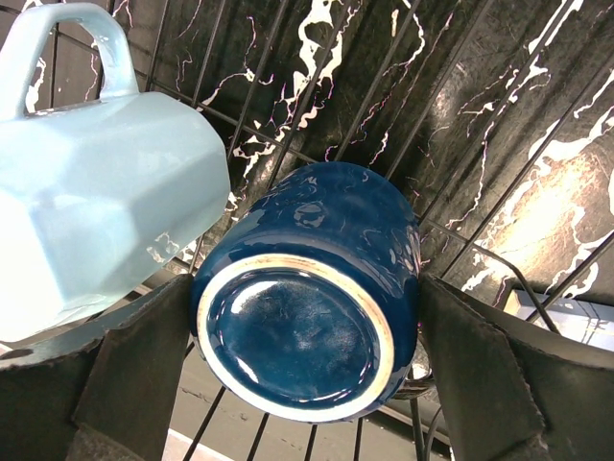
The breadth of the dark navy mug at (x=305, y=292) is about 7.6 cm.
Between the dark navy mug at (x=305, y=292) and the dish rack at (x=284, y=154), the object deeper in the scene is the dish rack.
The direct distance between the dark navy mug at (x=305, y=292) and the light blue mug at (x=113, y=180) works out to 7.4 cm.
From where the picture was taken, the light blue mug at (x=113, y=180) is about 12.4 cm away.
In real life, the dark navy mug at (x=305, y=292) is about 10.9 cm long.
